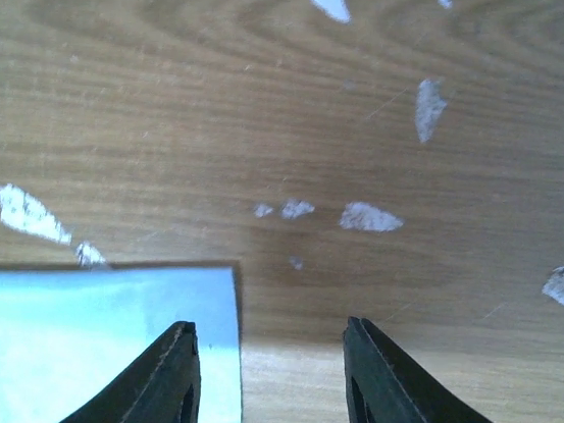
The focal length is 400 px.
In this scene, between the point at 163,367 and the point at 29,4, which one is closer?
the point at 163,367

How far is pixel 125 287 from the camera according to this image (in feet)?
0.425

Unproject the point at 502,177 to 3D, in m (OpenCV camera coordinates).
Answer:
(0.066, -0.010, 0.121)

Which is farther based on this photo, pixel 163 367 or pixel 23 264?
pixel 23 264

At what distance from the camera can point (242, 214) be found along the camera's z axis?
12.5 centimetres

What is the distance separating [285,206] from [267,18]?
0.187ft

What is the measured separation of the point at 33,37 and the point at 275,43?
0.078 m

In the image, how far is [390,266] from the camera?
0.125 meters

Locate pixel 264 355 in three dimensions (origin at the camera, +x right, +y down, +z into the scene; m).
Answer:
(-0.006, 0.047, 0.130)

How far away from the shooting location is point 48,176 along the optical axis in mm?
127

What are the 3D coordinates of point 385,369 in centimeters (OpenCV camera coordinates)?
(1.8, 2.8, 7.2)

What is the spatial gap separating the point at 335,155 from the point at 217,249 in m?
0.047

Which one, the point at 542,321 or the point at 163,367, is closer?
the point at 163,367

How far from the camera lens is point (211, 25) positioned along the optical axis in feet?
0.393

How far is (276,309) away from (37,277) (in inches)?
3.19

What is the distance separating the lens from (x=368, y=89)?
0.393 feet

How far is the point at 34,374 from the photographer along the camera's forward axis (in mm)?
134

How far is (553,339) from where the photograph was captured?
4.93 inches

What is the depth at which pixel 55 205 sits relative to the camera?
128 millimetres
